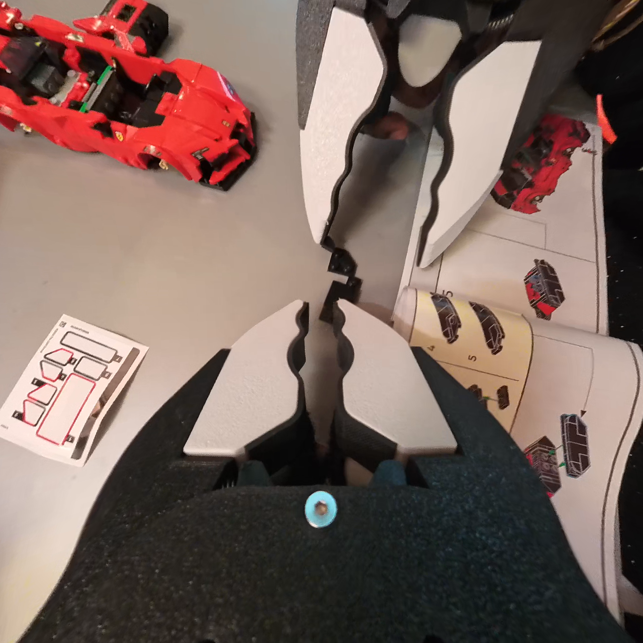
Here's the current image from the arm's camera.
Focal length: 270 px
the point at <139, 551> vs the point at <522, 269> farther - The point at <522, 269>.
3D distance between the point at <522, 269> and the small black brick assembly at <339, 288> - 12 cm.
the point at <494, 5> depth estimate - 10 cm.
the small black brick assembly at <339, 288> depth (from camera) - 16 cm.
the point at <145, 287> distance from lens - 16 cm.
